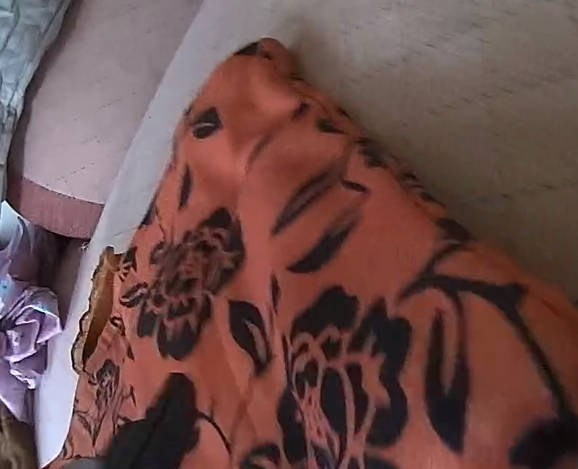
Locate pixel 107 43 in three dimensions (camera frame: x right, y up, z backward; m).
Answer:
(-0.220, 0.233, -0.476)

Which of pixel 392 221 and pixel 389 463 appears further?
pixel 392 221

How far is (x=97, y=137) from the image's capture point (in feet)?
1.777

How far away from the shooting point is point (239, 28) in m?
0.315

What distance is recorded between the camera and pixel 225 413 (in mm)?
140

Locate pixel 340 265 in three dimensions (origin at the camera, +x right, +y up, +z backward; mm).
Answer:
(12, -7, -104)

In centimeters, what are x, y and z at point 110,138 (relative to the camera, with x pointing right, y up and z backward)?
(-23.6, 12.9, -54.7)

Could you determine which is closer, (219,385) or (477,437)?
(477,437)

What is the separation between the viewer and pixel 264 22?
280mm

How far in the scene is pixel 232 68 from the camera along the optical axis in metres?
0.219

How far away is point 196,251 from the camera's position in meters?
0.188

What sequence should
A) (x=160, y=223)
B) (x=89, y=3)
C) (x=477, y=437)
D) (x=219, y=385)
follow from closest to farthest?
(x=477, y=437) < (x=219, y=385) < (x=160, y=223) < (x=89, y=3)

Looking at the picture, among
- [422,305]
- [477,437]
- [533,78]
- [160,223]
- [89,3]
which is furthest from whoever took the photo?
[89,3]

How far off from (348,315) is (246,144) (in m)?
0.106

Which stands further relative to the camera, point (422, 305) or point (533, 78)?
point (533, 78)

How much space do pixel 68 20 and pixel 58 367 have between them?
1.523 ft

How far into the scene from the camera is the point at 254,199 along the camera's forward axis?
0.149m

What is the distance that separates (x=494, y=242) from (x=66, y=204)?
1.991 ft

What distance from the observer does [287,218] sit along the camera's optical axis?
13.0 centimetres

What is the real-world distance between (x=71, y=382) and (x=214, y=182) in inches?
16.84

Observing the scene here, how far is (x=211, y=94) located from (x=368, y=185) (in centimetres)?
13.8

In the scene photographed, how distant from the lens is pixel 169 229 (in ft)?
0.741

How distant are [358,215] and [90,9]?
1.627 ft
